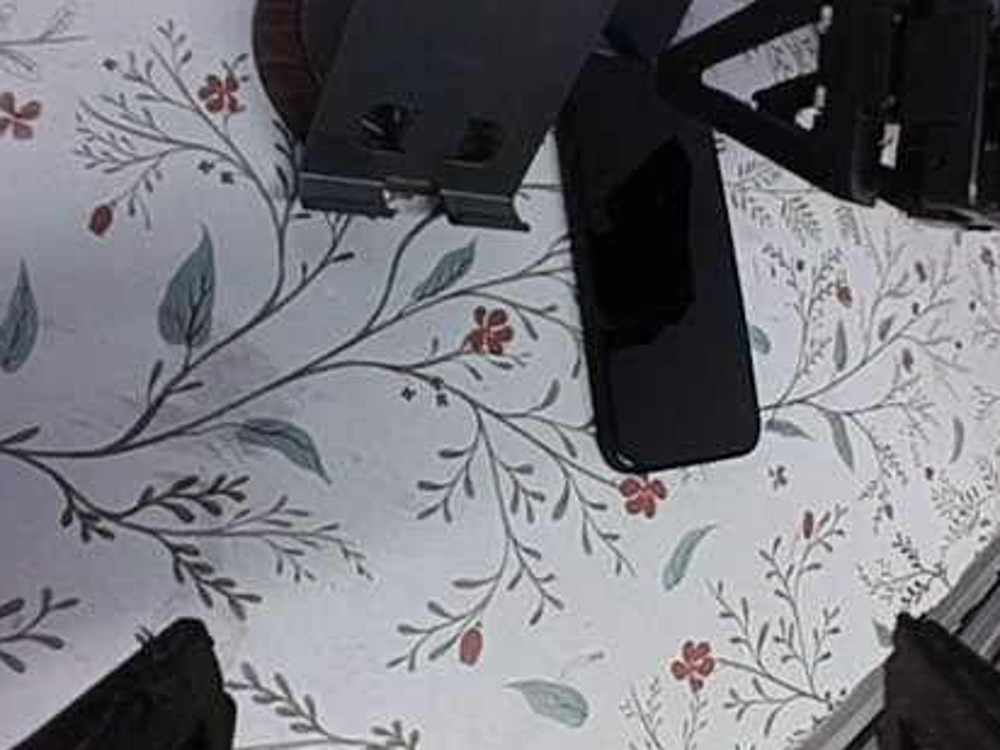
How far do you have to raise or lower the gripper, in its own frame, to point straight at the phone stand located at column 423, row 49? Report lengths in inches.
The gripper should go 1.9 in up.
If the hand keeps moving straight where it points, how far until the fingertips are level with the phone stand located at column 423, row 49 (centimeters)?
Close to 14.1 cm.
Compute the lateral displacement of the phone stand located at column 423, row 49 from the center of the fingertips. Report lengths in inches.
My estimate is 1.3 in left.
